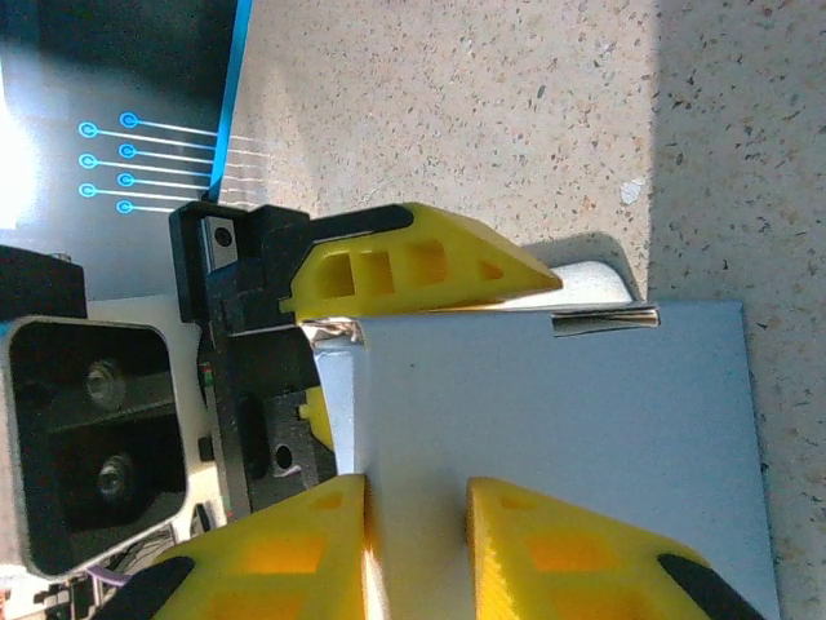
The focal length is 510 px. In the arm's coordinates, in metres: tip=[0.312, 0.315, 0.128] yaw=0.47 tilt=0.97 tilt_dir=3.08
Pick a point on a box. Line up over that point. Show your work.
Box: at (555, 415)
Where the gripper would land: (422, 503)
Gap right in the picture ≈ 0.004 m
Gap up in the picture ≈ 0.012 m
Picture right, in the arm's axes = (cos(yaw), sin(yaw)) = (cos(0.47), sin(0.47)) = (0.892, 0.453)
Picture up, in the arm's axes = (-sin(yaw), cos(yaw)) = (-0.453, 0.892)
Move = gap right * picture right + gap up * picture up = 0.004 * (0.892, 0.453) + 0.012 * (-0.453, 0.892) = (-0.002, 0.013) m
Goal = tip + move = (0.312, 0.315) + (-0.002, 0.013) = (0.310, 0.328) m
Length of the move = sqrt((-0.002)^2 + 0.013^2) = 0.013 m
Already lined up (within 0.02 m)? 0.013 < 0.02, so yes
